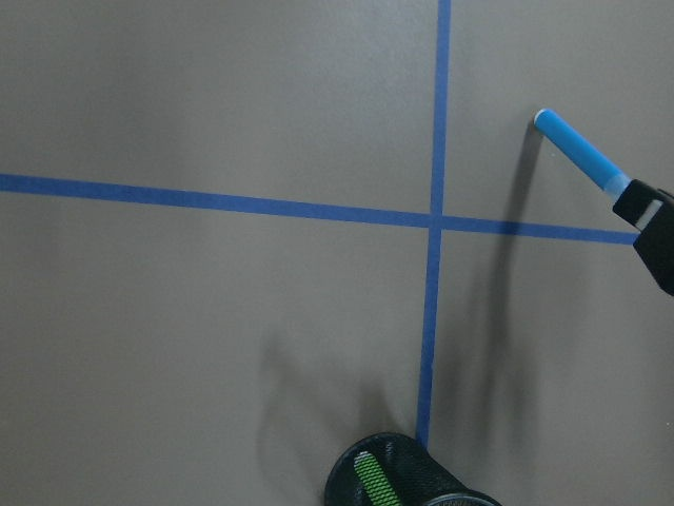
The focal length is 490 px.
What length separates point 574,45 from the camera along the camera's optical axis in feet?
1.230

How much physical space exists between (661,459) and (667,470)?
0.039 feet

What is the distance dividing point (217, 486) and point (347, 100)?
261 millimetres

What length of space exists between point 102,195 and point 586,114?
35.0cm

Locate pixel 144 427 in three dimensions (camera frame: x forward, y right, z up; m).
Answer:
(0.293, -0.115, -0.103)

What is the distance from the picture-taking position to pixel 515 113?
361 mm

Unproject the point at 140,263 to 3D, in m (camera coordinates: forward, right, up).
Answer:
(0.292, -0.117, -0.005)

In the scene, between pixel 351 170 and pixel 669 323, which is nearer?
pixel 351 170

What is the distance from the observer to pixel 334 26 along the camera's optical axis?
32.4 cm

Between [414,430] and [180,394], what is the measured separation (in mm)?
159

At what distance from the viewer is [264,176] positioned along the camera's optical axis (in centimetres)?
31.2

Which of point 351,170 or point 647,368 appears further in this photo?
point 647,368

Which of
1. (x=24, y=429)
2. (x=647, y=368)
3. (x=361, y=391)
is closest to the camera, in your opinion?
(x=24, y=429)

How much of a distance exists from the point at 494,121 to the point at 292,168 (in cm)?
15.5

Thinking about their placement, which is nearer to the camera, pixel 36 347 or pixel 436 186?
pixel 36 347

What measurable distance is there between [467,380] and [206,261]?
20.0 cm

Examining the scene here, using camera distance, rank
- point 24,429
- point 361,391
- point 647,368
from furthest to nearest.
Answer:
point 647,368 > point 361,391 > point 24,429

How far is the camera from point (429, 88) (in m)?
0.342

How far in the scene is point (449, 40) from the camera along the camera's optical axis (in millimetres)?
346

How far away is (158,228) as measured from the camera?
0.967 ft

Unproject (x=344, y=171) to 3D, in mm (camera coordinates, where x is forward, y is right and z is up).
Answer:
(326, 5, 56)

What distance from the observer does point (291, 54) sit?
1.037ft

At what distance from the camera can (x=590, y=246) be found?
37.9 centimetres
